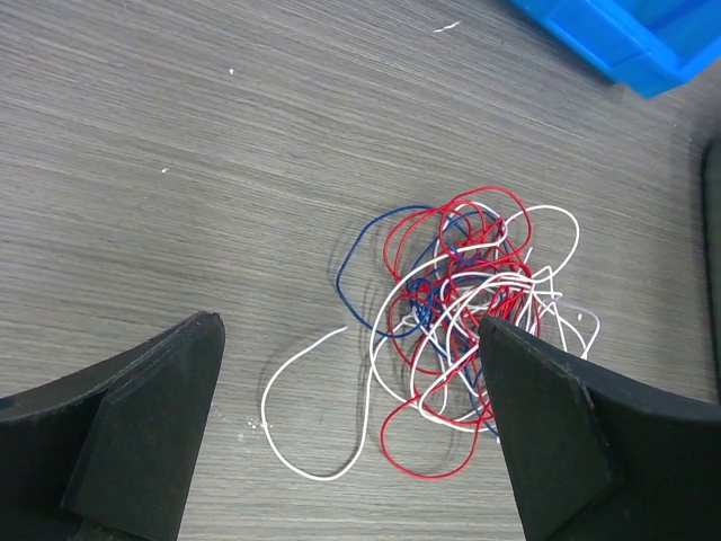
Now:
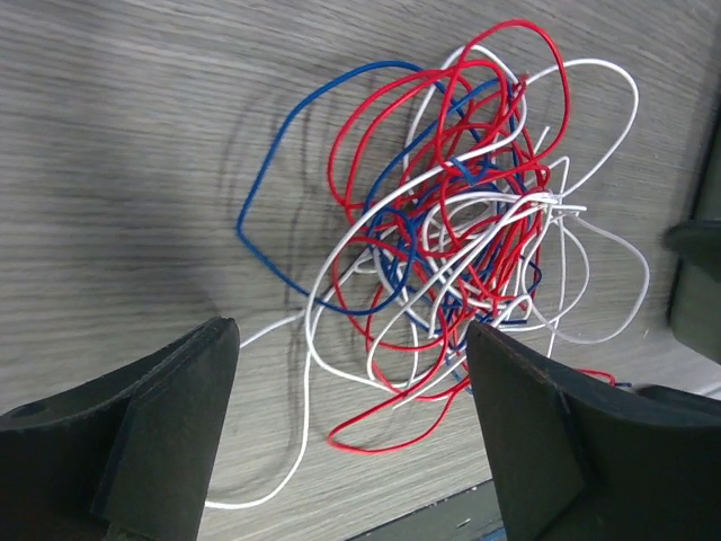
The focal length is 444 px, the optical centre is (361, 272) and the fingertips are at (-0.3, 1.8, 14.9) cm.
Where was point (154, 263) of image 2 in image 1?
[294, 297]
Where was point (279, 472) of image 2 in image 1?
[345, 466]
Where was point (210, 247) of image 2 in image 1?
[321, 293]
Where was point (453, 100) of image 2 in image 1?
[458, 225]
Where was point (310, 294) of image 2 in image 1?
[373, 328]
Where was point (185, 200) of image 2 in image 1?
[312, 267]
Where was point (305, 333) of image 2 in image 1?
[370, 356]
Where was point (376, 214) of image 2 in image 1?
[414, 279]
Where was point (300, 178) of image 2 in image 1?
[372, 264]
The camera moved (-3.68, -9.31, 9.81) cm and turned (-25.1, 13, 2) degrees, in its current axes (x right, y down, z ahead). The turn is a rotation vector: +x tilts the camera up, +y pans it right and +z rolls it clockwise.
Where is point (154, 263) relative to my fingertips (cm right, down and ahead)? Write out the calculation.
Same point in image 1: (294, 297)
Lens distortion: small
With the camera's turn undone = (294, 297) rotated by (25.1, -13, -2) degrees = (171, 92)
Parallax in y = 92 − 263 = -171 px
Pixels from centre = 92 − 272 = -180 px
Depth = (focal length × move down − pixels from centre × move ahead) ÷ parallax = (444 × (-9.31) − (-180) × 9.81) ÷ (-171) = (-4133.64 − (-1765.8)) ÷ (-171) = -2367.84 ÷ (-171) = 13.8 cm
Right of the camera = (x − centre x) × depth ÷ focal length = (154 − 361) × 13.8 ÷ 444 = -6.4 cm
Down from the camera = (y − centre y) × depth ÷ focal length = (263 − 272) × 13.8 ÷ 444 = -0.3 cm
From the fingertips = (right, down, depth) − fingertips = (-6.4, -0.3, 13.8) − (-0.3, 1.8, 14.9) = (-6.1, -2.1, -1.1) cm
Would closing now pinch that exact spot? no
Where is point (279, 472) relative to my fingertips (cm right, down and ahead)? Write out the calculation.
Same point in image 1: (345, 466)
Lens distortion: small
With the camera's turn undone = (345, 466) rotated by (25.1, -13, -2) degrees = (249, 264)
Parallax in y = 264 − 472 = -208 px
Pixels from centre = 264 − 272 = -8 px
Depth = (focal length × move down − pixels from centre × move ahead) ÷ parallax = (444 × (-9.31) − (-8) × 9.81) ÷ (-208) = (-4133.64 − (-78.48)) ÷ (-208) = -4055.16 ÷ (-208) = 19.5 cm
Right of the camera = (x − centre x) × depth ÷ focal length = (279 − 361) × 19.5 ÷ 444 = -3.6 cm
Down from the camera = (y − centre y) × depth ÷ focal length = (472 − 272) × 19.5 ÷ 444 = 8.8 cm
From the fingertips = (right, down, depth) − fingertips = (-3.6, 8.8, 19.5) − (-0.3, 1.8, 14.9) = (-3.3, 7.0, 4.6) cm
Would closing now pinch that exact spot? no
